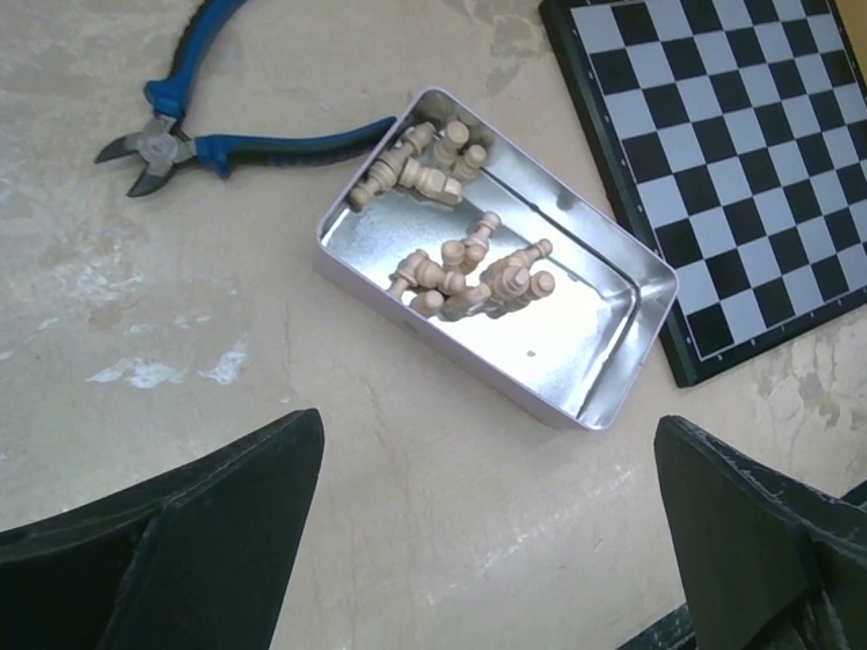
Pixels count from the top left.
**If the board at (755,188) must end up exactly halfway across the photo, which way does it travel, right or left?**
left

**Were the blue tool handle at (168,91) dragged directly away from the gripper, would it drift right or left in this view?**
left

